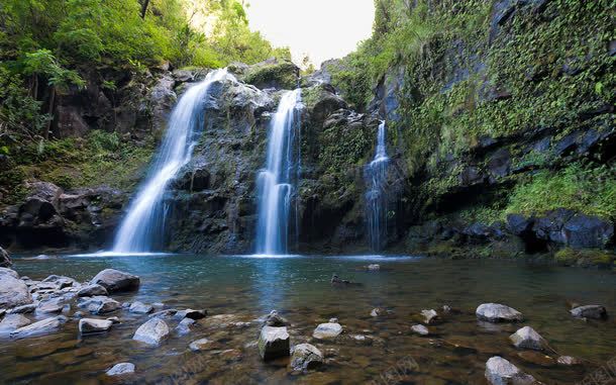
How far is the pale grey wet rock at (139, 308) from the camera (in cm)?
460.9
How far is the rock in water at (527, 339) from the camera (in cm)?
313.7
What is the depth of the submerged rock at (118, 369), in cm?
275.4
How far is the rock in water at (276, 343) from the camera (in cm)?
303.1
